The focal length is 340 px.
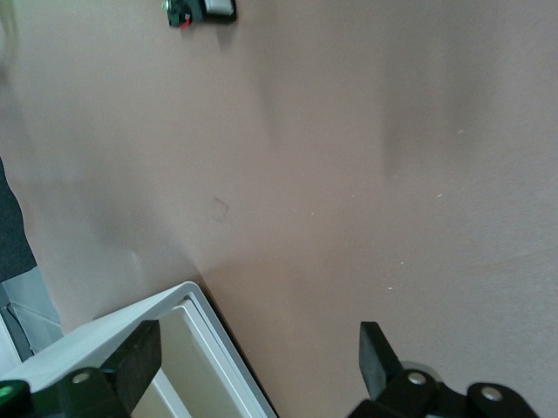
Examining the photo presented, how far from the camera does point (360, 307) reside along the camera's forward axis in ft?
0.939

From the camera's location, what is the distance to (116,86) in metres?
0.359

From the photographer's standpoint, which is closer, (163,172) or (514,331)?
(514,331)

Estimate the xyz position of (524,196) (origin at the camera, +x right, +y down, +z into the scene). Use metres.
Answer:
(0.144, -0.010, 0.199)

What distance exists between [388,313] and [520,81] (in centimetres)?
18.3

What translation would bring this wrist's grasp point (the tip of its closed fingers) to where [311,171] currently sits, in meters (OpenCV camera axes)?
(0.034, -0.095, 0.104)

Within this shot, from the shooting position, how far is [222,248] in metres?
0.353

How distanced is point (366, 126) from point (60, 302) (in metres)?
0.677

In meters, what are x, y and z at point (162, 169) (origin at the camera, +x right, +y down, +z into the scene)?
(-0.128, -0.047, 0.363)

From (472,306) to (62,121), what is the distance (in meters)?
0.500

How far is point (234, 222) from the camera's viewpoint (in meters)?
0.332

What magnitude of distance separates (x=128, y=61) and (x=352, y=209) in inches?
10.54

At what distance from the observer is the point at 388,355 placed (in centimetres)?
11.8

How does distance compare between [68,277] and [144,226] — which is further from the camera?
[68,277]

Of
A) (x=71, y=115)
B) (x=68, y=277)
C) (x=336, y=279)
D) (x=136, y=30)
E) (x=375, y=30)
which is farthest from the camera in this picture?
(x=68, y=277)

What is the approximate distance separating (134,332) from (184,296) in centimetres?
23.8

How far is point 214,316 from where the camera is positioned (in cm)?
38.3

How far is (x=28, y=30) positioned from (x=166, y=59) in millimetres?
240

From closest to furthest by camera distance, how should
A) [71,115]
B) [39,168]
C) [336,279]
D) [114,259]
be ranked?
[336,279], [71,115], [114,259], [39,168]

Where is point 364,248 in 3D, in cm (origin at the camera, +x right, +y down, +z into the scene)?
(6.5, 2.8, 26.6)

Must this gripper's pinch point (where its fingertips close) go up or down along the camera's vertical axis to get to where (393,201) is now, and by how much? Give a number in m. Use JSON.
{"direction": "up", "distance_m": 0.070}

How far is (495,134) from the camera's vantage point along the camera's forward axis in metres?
0.196

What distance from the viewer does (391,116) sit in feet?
0.732

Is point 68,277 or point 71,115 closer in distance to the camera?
point 71,115

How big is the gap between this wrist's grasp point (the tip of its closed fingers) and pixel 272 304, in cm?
18.0

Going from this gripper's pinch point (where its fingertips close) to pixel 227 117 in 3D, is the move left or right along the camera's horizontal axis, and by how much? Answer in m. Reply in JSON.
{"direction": "left", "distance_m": 0.037}

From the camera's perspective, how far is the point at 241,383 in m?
0.381
